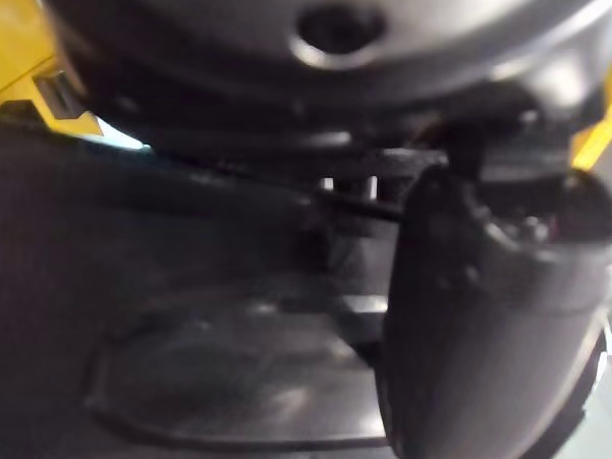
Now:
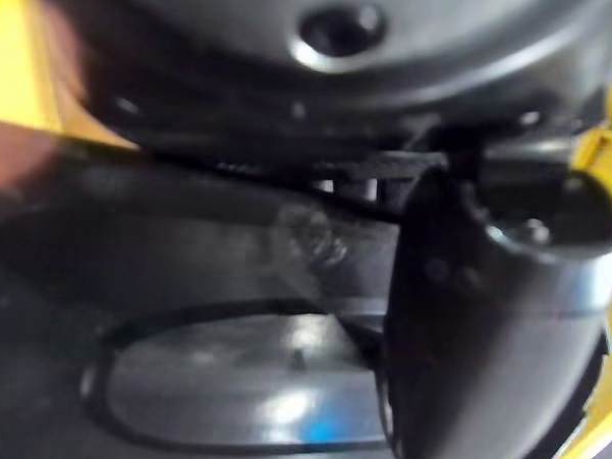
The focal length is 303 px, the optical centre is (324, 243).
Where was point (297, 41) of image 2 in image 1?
moved
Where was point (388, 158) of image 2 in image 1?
on the gripper
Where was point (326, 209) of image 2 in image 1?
moved
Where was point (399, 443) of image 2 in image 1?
on the gripper
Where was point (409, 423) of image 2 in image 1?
on the gripper
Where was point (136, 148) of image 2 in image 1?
on the gripper
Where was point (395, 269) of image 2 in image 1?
on the gripper
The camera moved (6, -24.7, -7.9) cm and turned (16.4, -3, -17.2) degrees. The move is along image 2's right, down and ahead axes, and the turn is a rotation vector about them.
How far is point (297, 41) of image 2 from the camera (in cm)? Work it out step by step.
Match in image 1: it moved, so can't triangulate
Depth by eye ≈ 4.2 cm
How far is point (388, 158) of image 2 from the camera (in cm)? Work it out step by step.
Match in image 1: it moves with the camera, so can't triangulate
Depth by eye ≈ 6.3 cm
